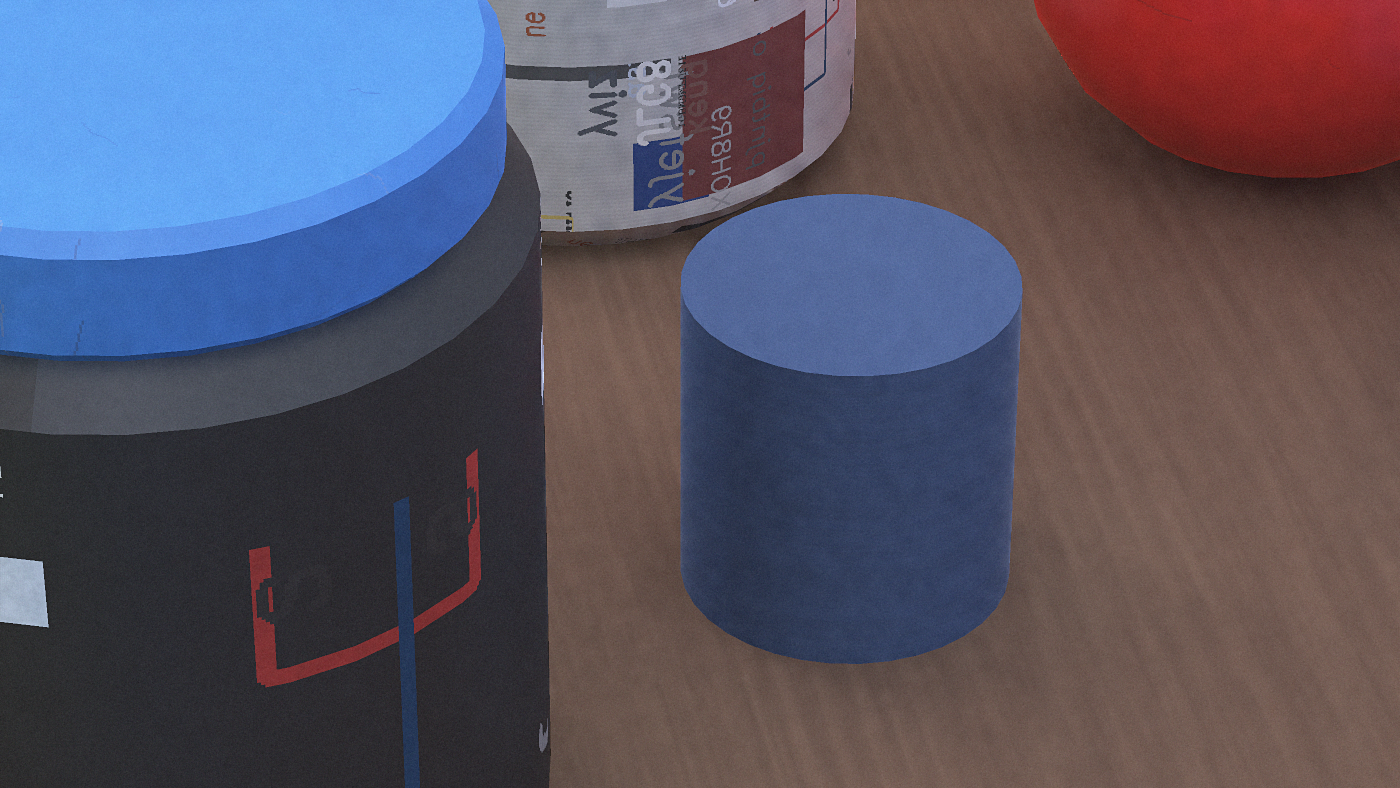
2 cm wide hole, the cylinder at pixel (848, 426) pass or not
No
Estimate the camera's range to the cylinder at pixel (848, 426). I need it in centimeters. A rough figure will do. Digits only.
55
